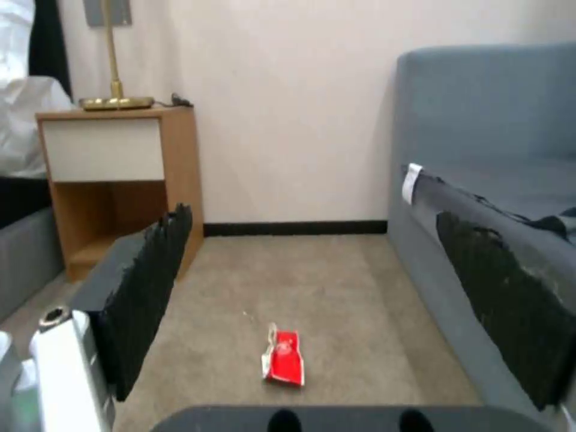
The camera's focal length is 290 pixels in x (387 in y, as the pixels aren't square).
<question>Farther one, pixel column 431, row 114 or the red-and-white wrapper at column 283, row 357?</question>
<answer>pixel column 431, row 114</answer>
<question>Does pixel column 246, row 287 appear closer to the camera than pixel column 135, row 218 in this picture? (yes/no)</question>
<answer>yes</answer>
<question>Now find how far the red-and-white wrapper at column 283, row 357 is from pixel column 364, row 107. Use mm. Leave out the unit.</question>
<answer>848</answer>
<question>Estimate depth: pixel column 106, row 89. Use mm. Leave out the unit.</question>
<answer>1198</answer>
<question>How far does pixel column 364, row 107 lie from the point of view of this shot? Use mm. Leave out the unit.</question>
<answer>1195</answer>
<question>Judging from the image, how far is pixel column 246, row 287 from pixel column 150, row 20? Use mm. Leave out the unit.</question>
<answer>886</answer>
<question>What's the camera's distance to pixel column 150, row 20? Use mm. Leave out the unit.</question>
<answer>1150</answer>
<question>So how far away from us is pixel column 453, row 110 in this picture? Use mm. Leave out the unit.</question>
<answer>1049</answer>
